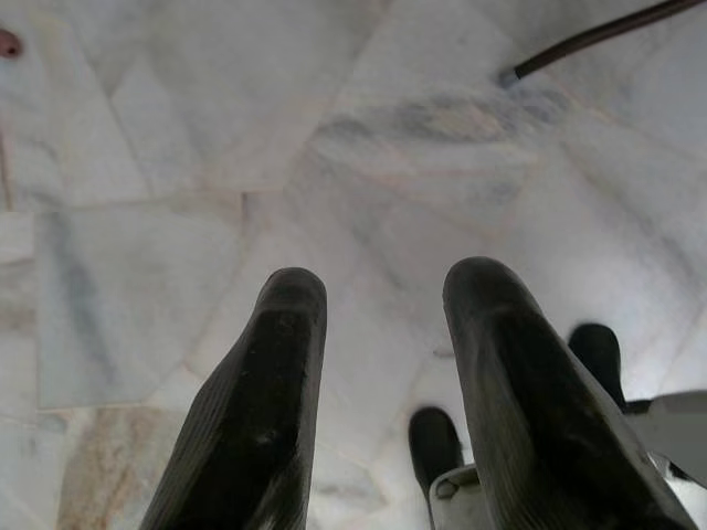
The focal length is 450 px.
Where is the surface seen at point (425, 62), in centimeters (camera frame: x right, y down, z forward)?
(10.7, -32.5, 70.3)

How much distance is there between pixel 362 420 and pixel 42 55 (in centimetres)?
87.2

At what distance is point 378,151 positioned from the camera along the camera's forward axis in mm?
695

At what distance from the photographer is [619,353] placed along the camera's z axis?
64.2 cm

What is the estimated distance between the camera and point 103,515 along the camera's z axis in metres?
0.678

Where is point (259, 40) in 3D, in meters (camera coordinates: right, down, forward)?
(-0.173, -0.394, 0.768)

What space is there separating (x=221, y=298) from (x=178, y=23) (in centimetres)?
52.7

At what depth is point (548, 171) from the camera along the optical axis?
673 millimetres

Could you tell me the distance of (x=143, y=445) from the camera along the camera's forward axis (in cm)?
68.4

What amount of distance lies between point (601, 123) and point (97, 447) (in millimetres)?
923

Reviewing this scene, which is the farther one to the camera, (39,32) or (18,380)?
(39,32)

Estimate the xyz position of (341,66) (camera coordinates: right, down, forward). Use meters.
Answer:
(-0.027, -0.326, 0.721)

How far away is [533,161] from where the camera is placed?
2.217 feet

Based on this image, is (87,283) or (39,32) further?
(39,32)

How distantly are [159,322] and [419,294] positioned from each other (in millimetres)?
407

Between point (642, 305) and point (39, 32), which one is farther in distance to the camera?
point (39, 32)

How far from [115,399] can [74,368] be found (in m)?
0.084

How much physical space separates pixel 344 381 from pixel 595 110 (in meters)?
0.563

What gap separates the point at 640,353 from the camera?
0.644m

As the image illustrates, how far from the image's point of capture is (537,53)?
27.20 inches

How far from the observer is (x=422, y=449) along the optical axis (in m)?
0.628
